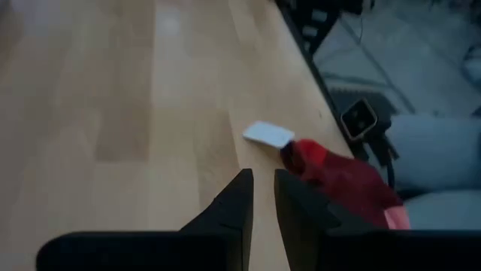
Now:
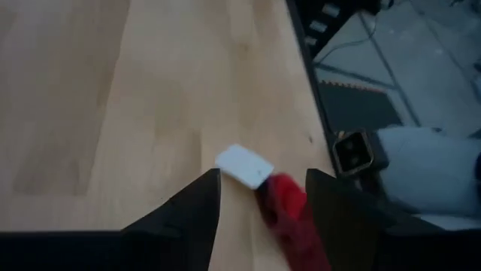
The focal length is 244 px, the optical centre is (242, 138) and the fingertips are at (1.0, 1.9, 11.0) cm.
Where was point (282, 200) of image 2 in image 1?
[307, 154]
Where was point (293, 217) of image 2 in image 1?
[318, 164]
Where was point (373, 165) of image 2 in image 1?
[378, 125]
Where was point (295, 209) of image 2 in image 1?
[318, 159]
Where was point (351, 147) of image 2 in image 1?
[356, 114]
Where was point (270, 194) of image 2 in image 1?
[295, 151]
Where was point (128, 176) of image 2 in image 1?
[177, 145]
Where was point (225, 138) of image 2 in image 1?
[249, 117]
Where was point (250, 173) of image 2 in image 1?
[275, 138]
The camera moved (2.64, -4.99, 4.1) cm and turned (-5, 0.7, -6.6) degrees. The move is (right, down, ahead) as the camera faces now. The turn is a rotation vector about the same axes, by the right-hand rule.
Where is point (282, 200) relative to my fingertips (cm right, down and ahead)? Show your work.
Match in image 1: (307, 154)
Lens distortion: small
With the camera's turn undone = (307, 154) rotated by (5, -0.7, 6.6) degrees = (303, 140)
Parallax in y = 140 − 200 = -60 px
Pixels from centre = 140 − 138 = 2 px
Depth = (focal length × move down − pixels from centre × move ahead) ÷ parallax = (244 × (-4.99) − 2 × 4.1) ÷ (-60) = (-1217.56 − 8.2) ÷ (-60) = -1225.76 ÷ (-60) = 20.4 cm
Right of the camera = (x − centre x) × depth ÷ focal length = (282 − 242) × 20.4 ÷ 244 = 3.3 cm
Down from the camera = (y − centre y) × depth ÷ focal length = (200 − 138) × 20.4 ÷ 244 = 5.2 cm
Offset = (right, down, depth) − fingertips = (3.3, 5.2, 20.4) − (1.0, 1.9, 11.0) = (2.3, 3.3, 9.4) cm
Between the fingers? no
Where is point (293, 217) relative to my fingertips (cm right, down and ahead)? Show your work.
Match in image 1: (318, 164)
Lens distortion: small
With the camera's turn undone = (318, 164) rotated by (5, -0.7, 6.6) degrees = (312, 151)
Parallax in y = 151 − 217 = -66 px
Pixels from centre = 151 − 138 = 13 px
Depth = (focal length × move down − pixels from centre × move ahead) ÷ parallax = (244 × (-4.99) − 13 × 4.1) ÷ (-66) = (-1217.56 − 53.3) ÷ (-66) = -1270.86 ÷ (-66) = 19.3 cm
Right of the camera = (x − centre x) × depth ÷ focal length = (293 − 242) × 19.3 ÷ 244 = 4.0 cm
Down from the camera = (y − centre y) × depth ÷ focal length = (217 − 138) × 19.3 ÷ 244 = 6.2 cm
Offset = (right, down, depth) − fingertips = (4.0, 6.2, 19.3) − (1.0, 1.9, 11.0) = (3.0, 4.3, 8.3) cm
Between the fingers? no
